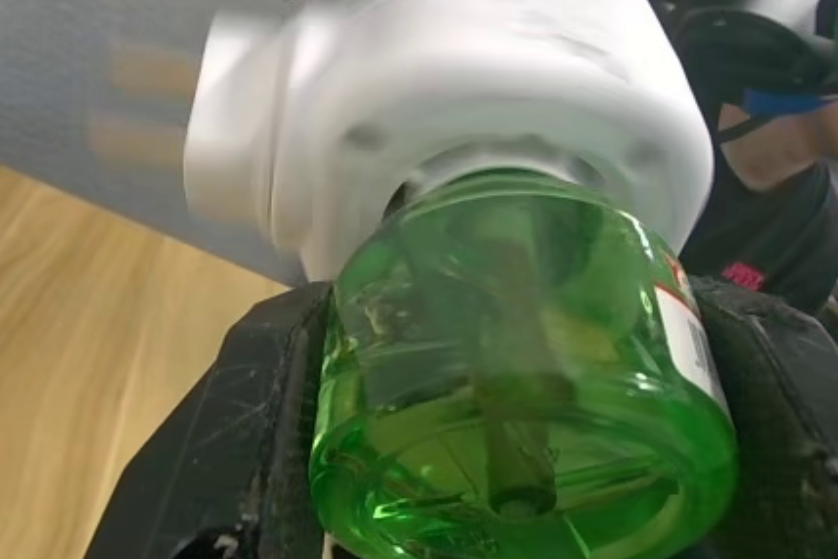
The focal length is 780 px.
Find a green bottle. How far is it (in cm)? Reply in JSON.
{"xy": [524, 382], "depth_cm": 6.7}
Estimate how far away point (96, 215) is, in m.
0.474
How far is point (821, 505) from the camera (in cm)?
6.1
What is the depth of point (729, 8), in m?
0.303
